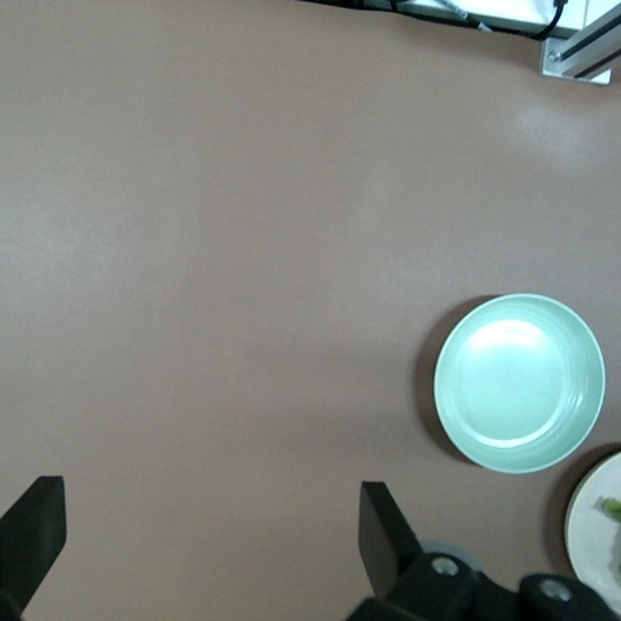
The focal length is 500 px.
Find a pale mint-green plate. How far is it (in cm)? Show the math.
Location: (520, 371)
Endpoints: (456, 446), (582, 321)
Size in pixels = √((582 - 456)² + (446 - 321)²) = 177 px
Physical size ≈ 19.9 cm
Distance = focal length × physical size / size in pixels = 500 × 19.9 / 177 = 56.2 cm
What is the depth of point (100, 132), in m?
0.527
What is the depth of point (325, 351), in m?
0.554
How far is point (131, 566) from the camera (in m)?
0.545
